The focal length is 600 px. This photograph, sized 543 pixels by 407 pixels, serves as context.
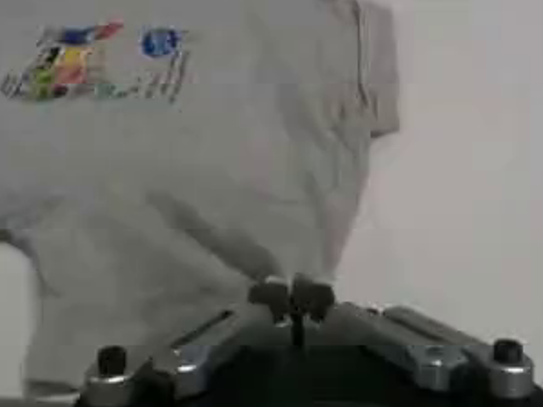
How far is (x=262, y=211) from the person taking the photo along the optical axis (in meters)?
0.370

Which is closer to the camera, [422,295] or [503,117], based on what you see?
[422,295]

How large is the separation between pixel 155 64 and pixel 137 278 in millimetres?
235

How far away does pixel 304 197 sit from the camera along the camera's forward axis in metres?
0.382

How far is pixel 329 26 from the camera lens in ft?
1.809

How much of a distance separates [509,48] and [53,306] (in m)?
0.433

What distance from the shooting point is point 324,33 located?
54.2 cm

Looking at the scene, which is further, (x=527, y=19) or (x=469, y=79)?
(x=527, y=19)

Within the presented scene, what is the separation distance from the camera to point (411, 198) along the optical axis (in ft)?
1.261

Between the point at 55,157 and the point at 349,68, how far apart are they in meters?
0.242

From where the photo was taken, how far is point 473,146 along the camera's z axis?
42.4 cm

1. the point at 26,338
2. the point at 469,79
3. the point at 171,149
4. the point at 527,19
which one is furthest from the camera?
the point at 527,19

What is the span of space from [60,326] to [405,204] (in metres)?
0.213

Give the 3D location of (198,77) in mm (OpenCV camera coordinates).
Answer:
(-59, -103, 486)

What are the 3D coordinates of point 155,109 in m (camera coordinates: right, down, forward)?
(-0.088, -0.071, 0.453)

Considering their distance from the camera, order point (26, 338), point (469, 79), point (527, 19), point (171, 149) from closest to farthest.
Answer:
point (26, 338)
point (171, 149)
point (469, 79)
point (527, 19)

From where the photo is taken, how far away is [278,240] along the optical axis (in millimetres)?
353

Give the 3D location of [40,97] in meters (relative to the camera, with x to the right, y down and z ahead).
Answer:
(-0.183, -0.085, 0.475)

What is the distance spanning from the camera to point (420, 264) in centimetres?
34.4

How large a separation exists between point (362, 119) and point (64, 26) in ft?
1.039

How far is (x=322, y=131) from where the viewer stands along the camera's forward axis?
42.6 centimetres

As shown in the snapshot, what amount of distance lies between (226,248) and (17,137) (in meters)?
0.193
